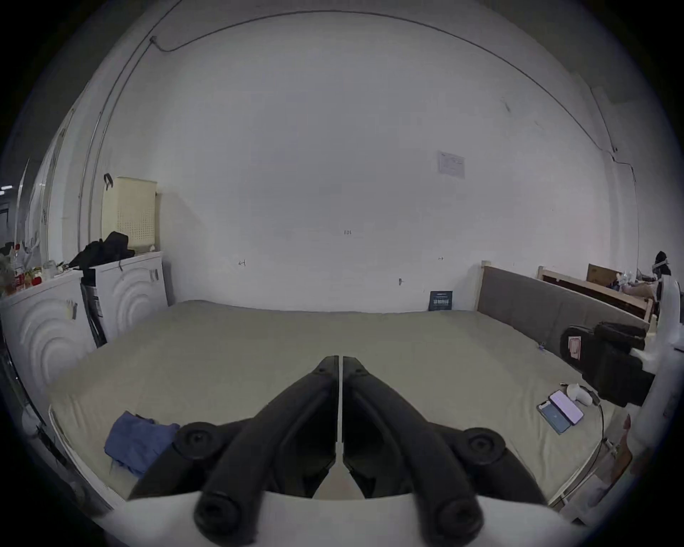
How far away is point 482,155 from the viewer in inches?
42.08

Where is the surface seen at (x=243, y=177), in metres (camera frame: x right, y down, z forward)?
(-0.598, -0.585, 1.035)

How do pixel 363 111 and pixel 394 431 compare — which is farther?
pixel 363 111

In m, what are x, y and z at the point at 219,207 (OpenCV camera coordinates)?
(-0.762, -0.414, 1.060)

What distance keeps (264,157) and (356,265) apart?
862 mm

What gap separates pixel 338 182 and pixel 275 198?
1.242ft

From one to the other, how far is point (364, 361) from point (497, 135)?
1.860 meters

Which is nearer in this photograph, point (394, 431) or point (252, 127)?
point (394, 431)

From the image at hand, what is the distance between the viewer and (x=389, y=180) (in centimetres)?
108.9

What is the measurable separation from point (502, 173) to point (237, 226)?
1.909 m

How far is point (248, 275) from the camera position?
114.7 centimetres

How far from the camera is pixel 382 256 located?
1.172m

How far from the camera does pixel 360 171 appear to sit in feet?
3.512

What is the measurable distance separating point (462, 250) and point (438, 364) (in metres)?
0.862

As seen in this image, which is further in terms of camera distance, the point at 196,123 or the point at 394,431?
the point at 196,123

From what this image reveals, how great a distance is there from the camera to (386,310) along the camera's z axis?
1233 millimetres

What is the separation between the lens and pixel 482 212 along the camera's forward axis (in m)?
1.150

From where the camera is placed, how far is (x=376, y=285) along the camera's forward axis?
1.200 metres

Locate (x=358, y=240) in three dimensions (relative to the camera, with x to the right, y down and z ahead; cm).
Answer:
(9.3, -19.3, 114.7)

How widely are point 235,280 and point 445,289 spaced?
53.32 inches

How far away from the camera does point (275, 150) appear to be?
3.327 feet
